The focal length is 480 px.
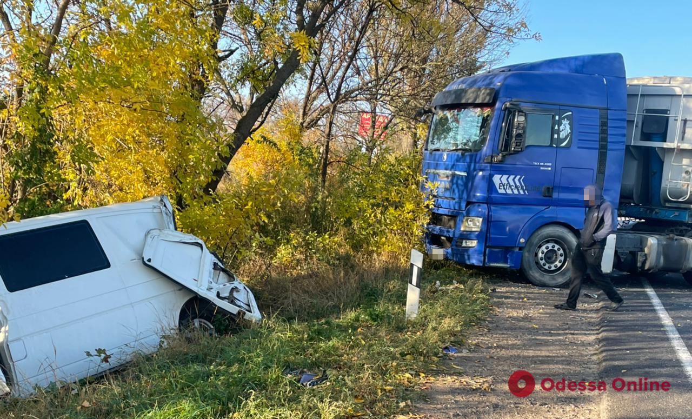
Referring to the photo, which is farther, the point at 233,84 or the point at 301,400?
the point at 233,84

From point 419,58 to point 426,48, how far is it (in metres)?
0.36

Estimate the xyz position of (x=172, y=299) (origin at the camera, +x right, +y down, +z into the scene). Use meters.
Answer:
(-1.85, 0.97, 5.12)

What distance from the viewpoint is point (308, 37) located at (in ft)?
25.4

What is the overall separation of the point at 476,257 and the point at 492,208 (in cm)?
81

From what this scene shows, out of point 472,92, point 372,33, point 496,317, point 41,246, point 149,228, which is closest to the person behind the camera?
point 41,246

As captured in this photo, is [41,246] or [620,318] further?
[620,318]

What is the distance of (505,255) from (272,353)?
4.71 metres

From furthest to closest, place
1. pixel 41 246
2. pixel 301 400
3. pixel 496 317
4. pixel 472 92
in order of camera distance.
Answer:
pixel 472 92, pixel 496 317, pixel 41 246, pixel 301 400

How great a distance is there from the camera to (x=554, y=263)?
7895 millimetres

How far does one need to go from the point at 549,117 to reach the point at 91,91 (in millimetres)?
6419

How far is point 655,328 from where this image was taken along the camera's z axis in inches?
231

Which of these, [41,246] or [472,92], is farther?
[472,92]

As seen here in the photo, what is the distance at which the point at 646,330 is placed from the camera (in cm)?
578

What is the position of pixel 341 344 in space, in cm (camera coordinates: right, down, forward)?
(-4, 132, 468)

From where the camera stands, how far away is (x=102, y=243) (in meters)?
4.72

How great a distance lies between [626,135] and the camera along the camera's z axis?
841cm

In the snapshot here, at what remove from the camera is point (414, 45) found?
42.4 ft

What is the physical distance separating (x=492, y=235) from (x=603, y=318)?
1.93m

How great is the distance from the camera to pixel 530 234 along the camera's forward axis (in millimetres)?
7645

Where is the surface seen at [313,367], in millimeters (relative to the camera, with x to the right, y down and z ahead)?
(-288, 1395, 4215)

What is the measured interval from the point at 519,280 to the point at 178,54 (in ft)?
21.1

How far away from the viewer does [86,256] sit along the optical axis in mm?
4578
